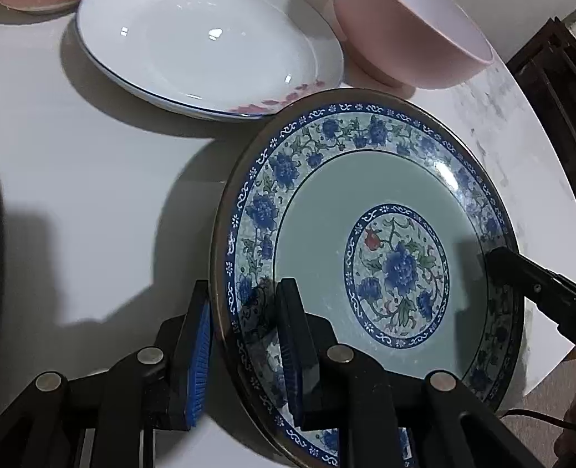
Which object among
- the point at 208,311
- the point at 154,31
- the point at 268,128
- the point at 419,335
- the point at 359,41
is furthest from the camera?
the point at 359,41

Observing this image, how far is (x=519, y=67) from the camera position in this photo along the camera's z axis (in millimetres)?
1621

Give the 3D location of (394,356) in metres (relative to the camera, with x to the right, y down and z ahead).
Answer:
(0.051, 0.058, 0.149)

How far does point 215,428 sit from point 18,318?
92mm

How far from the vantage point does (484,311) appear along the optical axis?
0.584ft

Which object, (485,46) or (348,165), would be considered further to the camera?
(485,46)

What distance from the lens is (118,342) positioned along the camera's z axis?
0.387ft

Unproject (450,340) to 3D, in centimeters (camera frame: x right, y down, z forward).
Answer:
(8.9, 5.9, 16.5)

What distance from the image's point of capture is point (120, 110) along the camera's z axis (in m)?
0.154

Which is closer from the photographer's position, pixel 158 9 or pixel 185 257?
pixel 185 257

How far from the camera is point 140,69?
16.9 centimetres

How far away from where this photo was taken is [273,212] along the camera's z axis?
13.4 cm

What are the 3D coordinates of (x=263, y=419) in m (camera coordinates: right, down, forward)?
(-0.006, 0.061, 0.099)

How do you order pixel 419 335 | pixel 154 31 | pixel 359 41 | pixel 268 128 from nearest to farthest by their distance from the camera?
pixel 268 128, pixel 419 335, pixel 154 31, pixel 359 41

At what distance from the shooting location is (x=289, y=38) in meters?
0.219

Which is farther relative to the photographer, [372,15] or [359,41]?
[359,41]

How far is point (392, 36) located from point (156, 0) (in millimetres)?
168

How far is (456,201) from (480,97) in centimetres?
27.4

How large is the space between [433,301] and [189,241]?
0.127 meters

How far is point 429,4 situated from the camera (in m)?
0.261

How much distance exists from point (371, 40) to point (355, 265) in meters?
0.162

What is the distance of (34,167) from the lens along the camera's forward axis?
0.124 m

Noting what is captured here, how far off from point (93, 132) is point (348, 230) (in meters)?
0.133
